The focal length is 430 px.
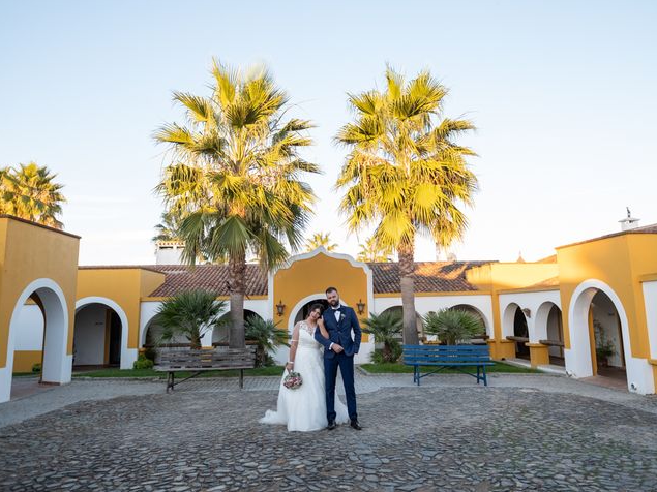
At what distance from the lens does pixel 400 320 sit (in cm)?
1370

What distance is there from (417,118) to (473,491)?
10597mm

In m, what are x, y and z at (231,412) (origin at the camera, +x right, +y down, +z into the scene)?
(-1.62, 2.77, 7.10)

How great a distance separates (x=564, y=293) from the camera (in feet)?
37.5

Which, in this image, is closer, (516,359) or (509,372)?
(509,372)

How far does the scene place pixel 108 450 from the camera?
5085 mm

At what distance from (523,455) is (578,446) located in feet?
2.93

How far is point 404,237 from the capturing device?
12.7 metres

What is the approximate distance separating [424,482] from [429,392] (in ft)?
16.8

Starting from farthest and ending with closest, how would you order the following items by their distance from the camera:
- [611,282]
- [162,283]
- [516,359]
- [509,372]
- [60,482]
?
[162,283], [516,359], [509,372], [611,282], [60,482]

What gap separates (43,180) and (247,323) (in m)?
15.5

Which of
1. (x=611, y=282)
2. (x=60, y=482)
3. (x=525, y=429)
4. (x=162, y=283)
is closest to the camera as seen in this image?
(x=60, y=482)

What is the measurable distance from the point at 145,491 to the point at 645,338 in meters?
9.67

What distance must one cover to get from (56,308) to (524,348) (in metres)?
17.0

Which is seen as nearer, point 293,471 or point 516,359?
point 293,471

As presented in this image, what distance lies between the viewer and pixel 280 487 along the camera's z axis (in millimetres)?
3841

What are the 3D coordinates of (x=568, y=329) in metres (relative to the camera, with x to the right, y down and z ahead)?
(6.28, 2.18, 11.20)

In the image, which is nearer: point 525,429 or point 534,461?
point 534,461

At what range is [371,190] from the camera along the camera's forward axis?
1289 centimetres

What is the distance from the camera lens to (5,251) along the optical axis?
9008mm

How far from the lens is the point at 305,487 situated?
384 cm

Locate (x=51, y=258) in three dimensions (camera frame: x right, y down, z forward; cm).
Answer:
(-696, 32, 1071)

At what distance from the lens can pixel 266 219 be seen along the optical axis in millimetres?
11980
